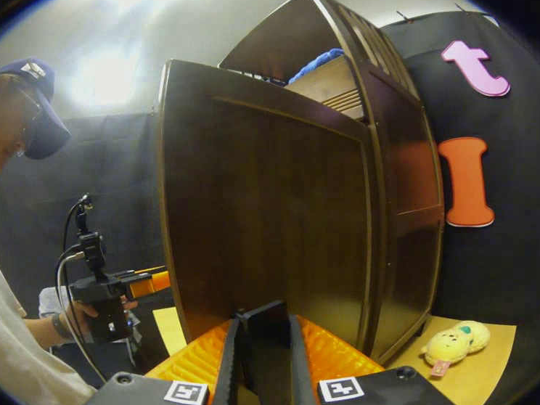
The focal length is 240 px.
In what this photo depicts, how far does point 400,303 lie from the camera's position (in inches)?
15.10

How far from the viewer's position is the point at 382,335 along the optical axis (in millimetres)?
346

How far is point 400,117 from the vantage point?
410 millimetres

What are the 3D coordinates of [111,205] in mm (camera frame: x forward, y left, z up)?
(1352, 1111, -2)

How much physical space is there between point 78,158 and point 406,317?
2.010 m

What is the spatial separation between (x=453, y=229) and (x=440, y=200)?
0.779 ft

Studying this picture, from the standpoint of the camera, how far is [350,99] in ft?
1.062

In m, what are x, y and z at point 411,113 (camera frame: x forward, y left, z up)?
(0.464, -0.355, 0.261)

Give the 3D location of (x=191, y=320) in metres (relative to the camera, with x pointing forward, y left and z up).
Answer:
(0.125, 0.051, -0.086)

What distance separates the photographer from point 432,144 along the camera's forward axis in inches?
21.48

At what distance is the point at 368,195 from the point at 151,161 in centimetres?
169.3

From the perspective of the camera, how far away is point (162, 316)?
847 mm

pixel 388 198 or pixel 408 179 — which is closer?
pixel 388 198

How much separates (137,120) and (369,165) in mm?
1843

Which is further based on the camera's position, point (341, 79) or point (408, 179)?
point (408, 179)

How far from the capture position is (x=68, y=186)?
3.834 feet

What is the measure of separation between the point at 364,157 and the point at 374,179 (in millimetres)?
42

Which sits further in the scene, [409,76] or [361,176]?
[409,76]

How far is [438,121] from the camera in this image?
0.643 metres

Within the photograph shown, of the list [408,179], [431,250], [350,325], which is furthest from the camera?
[431,250]

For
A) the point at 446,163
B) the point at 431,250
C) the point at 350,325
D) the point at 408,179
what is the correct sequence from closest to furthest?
the point at 350,325 → the point at 408,179 → the point at 431,250 → the point at 446,163

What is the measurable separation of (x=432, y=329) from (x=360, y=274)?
2.155 feet

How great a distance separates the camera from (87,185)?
1.257 m
